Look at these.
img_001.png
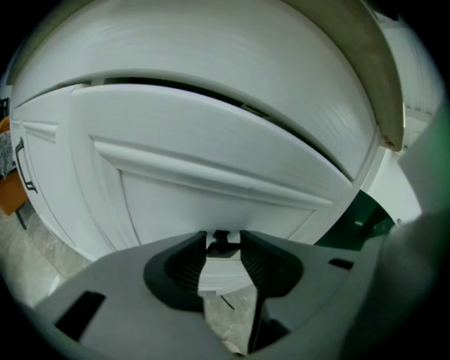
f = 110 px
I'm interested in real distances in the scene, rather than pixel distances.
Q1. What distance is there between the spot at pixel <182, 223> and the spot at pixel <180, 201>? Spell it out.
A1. Three centimetres.

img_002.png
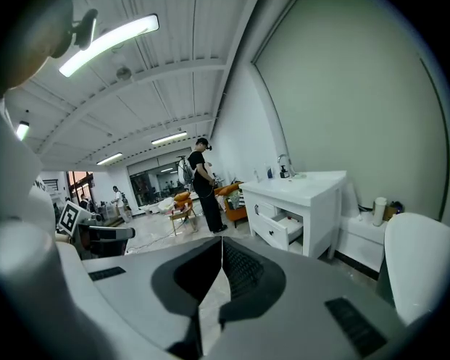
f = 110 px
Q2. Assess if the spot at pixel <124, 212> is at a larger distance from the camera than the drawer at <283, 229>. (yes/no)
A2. Yes.

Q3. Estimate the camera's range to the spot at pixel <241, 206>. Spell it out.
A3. One hundred seventy-three centimetres.

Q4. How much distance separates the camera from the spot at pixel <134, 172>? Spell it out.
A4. Three hundred seventy-six centimetres.

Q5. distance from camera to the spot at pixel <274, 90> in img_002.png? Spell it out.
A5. One hundred eleven centimetres.

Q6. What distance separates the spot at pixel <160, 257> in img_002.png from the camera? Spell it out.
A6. Six centimetres.

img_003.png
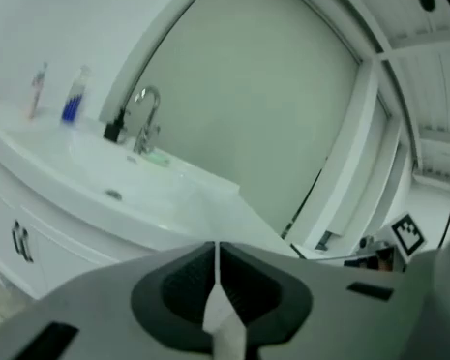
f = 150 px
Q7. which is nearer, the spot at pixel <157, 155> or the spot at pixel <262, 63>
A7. The spot at pixel <157, 155>.

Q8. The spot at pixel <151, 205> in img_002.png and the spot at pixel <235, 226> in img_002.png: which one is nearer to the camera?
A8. The spot at pixel <235, 226> in img_002.png.

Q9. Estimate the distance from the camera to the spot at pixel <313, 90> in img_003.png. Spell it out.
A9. Ninety-four centimetres.

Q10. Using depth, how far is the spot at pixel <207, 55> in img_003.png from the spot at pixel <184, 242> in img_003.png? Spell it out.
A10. Ninety-six centimetres.

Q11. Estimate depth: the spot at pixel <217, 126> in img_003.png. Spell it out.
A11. Eighty-four centimetres.

